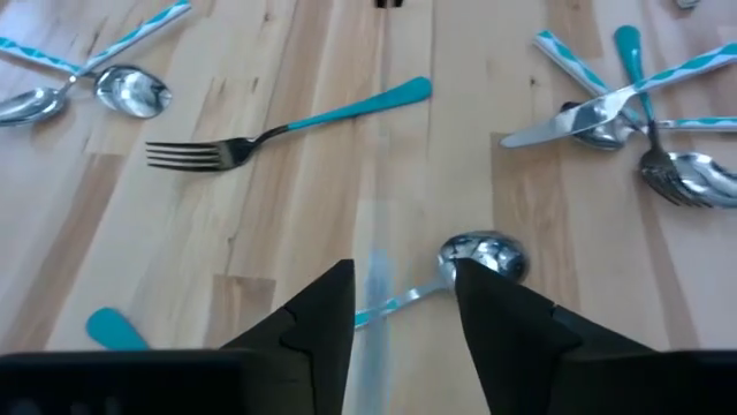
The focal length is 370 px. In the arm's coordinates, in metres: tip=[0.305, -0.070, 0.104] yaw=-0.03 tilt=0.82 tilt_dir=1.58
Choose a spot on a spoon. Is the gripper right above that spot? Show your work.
Spoon: at (487, 247)
Where the gripper would land: (399, 336)
Offset right in the image ~ 0.053 m
Offset up in the image ~ 0.048 m
Image right, in the arm's axes = (cos(yaw), sin(yaw)) = (cos(-0.03), sin(-0.03)) = (1.000, -0.030)
Image up, in the arm's axes = (-sin(yaw), cos(yaw)) = (0.030, 1.000)
Move = offset right * image right + offset up * image up = 0.053 * (1.000, -0.030) + 0.048 * (0.030, 1.000) = (0.054, 0.046) m
Goal = tip + move = (0.305, -0.070) + (0.054, 0.046) = (0.359, -0.024) m
Length of the move = sqrt(0.054**2 + 0.046**2) = 0.071 m
Lined up (within 0.02 m)? 0.071 >= 0.02, so no
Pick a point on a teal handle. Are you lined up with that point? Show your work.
Teal handle: at (412, 91)
Where the gripper would land: (399, 336)
Offset right in the image ~ 0.016 m
Offset up in the image ~ 0.176 m
Image right, in the arm's axes = (cos(yaw), sin(yaw)) = (cos(-0.03), sin(-0.03)) = (1.000, -0.030)
Image up, in the arm's axes = (-sin(yaw), cos(yaw)) = (0.030, 1.000)
Move = offset right * image right + offset up * image up = 0.016 * (1.000, -0.030) + 0.176 * (0.030, 1.000) = (0.021, 0.176) m
Goal = tip + move = (0.305, -0.070) + (0.021, 0.176) = (0.326, 0.106) m
Length of the move = sqrt(0.021**2 + 0.176**2) = 0.177 m
Lined up (within 0.02 m)? 0.177 >= 0.02, so no
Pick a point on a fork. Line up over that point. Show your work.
Fork: at (219, 156)
Where the gripper would land: (399, 336)
Offset right in the image ~ -0.124 m
Offset up in the image ~ 0.123 m
Image right, in the arm's axes = (cos(yaw), sin(yaw)) = (cos(-0.03), sin(-0.03)) = (1.000, -0.030)
Image up, in the arm's axes = (-sin(yaw), cos(yaw)) = (0.030, 1.000)
Move = offset right * image right + offset up * image up = -0.124 * (1.000, -0.030) + 0.123 * (0.030, 1.000) = (-0.120, 0.127) m
Goal = tip + move = (0.305, -0.070) + (-0.120, 0.127) = (0.185, 0.057) m
Length of the move = sqrt((-0.120)**2 + 0.127**2) = 0.175 m
Lined up before moving (within 0.02 m)? 0.175 >= 0.02, so no
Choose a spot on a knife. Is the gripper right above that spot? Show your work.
Knife: at (594, 113)
Where the gripper would land: (399, 336)
Offset right in the image ~ 0.132 m
Offset up in the image ~ 0.134 m
Image right, in the arm's axes = (cos(yaw), sin(yaw)) = (cos(-0.03), sin(-0.03)) = (1.000, -0.030)
Image up, in the arm's axes = (-sin(yaw), cos(yaw)) = (0.030, 1.000)
Move = offset right * image right + offset up * image up = 0.132 * (1.000, -0.030) + 0.134 * (0.030, 1.000) = (0.136, 0.130) m
Goal = tip + move = (0.305, -0.070) + (0.136, 0.130) = (0.441, 0.060) m
Length of the move = sqrt(0.136**2 + 0.130**2) = 0.188 m
Lined up (within 0.02 m)? 0.188 >= 0.02, so no
